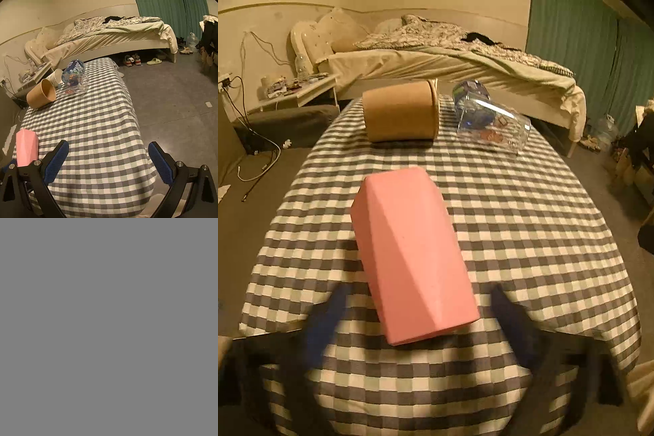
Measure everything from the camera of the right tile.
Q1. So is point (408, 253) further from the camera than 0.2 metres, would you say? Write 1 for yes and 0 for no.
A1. 0

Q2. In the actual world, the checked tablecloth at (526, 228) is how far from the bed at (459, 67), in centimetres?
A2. The 3D distance between the checked tablecloth at (526, 228) and the bed at (459, 67) comes to 128.1 centimetres.

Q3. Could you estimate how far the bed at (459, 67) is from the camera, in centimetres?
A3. From where the picture was taken, the bed at (459, 67) is about 103.8 centimetres away.

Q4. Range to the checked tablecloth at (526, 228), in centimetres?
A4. Looking through the camera, the checked tablecloth at (526, 228) is about 18.6 centimetres away.

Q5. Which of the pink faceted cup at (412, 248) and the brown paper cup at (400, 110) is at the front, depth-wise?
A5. Of the pink faceted cup at (412, 248) and the brown paper cup at (400, 110), the lower depth value goes to the pink faceted cup.

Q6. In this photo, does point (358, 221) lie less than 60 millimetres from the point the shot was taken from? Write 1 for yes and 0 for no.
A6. 0

